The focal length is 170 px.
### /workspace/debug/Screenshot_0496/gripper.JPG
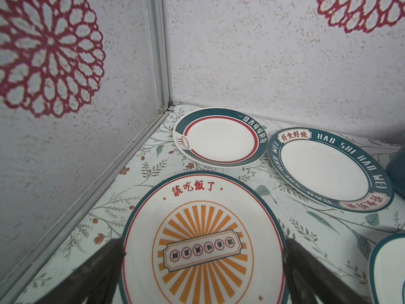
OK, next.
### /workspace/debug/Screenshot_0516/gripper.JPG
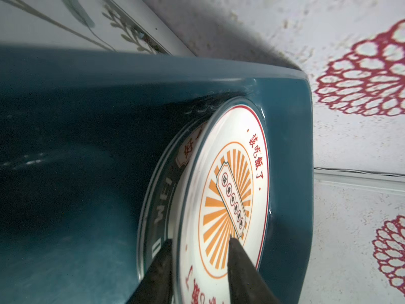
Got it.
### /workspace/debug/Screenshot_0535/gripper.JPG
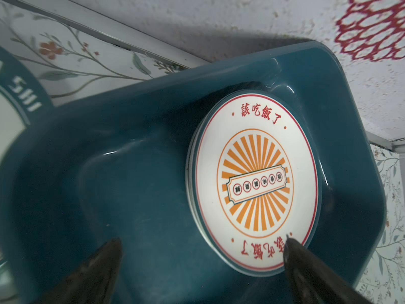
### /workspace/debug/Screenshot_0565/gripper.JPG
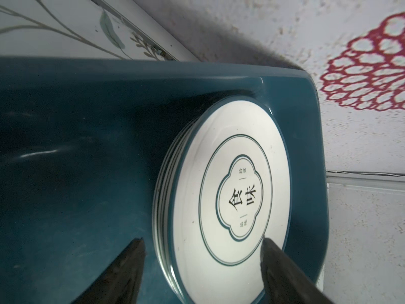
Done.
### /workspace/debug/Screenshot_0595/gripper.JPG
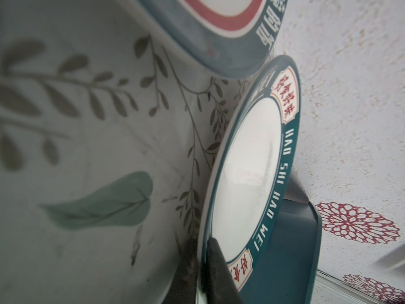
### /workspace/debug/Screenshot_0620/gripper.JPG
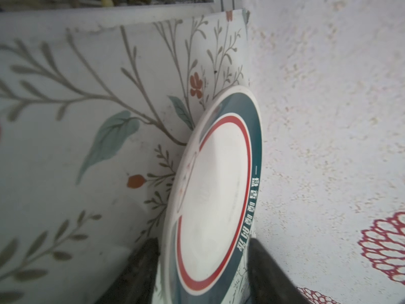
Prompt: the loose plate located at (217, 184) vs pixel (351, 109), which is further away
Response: Pixel (351, 109).

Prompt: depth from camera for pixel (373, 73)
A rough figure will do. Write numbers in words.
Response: One hundred seventy-nine millimetres.

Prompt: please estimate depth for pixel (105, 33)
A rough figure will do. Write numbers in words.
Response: Sixty-four millimetres.

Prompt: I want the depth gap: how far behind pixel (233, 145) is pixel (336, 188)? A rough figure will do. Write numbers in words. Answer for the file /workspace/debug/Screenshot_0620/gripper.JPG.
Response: One hundred six millimetres.

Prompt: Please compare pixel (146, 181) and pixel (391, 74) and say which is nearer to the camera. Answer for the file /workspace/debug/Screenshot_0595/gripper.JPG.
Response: Pixel (146, 181).

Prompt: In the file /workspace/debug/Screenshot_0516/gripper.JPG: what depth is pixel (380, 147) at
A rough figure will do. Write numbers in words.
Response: Three hundred forty-two millimetres.

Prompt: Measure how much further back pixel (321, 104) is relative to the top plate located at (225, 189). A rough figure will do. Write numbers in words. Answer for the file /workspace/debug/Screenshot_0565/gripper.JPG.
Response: One hundred sixteen millimetres.

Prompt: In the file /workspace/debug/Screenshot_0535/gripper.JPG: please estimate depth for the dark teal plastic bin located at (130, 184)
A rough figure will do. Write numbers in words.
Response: One hundred sixty-two millimetres.

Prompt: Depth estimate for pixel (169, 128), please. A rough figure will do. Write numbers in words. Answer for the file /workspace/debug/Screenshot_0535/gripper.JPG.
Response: One hundred eighty-three millimetres.

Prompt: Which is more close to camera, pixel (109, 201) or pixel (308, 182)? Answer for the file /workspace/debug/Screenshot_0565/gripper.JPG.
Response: Pixel (109, 201).

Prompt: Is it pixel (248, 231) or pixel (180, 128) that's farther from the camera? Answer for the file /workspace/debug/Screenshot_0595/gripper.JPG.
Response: Pixel (248, 231).

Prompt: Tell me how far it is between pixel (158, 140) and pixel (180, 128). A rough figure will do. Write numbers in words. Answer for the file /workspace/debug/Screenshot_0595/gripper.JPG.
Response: Twelve millimetres.

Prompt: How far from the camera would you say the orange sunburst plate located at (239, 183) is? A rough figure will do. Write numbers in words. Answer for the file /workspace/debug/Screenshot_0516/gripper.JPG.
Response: One hundred sixty-three millimetres.

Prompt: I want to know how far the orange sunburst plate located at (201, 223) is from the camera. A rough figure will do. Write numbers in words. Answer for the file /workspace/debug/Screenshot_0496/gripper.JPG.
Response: Two hundred thirteen millimetres.

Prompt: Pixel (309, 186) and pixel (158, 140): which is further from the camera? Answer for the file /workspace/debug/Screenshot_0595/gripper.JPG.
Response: Pixel (309, 186).

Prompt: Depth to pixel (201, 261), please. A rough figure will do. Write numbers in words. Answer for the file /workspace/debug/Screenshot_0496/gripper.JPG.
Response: One hundred eighty-three millimetres.

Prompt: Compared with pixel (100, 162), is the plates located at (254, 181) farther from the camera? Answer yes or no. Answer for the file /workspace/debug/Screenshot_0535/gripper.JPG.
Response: Yes.

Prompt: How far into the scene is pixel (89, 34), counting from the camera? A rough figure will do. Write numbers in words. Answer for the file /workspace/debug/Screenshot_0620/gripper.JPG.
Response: Sixty millimetres.

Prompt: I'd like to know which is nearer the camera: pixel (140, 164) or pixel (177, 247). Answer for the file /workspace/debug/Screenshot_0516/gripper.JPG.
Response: Pixel (177, 247).

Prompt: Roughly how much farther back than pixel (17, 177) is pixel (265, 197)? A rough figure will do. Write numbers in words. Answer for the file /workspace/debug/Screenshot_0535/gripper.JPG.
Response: One hundred fourteen millimetres.

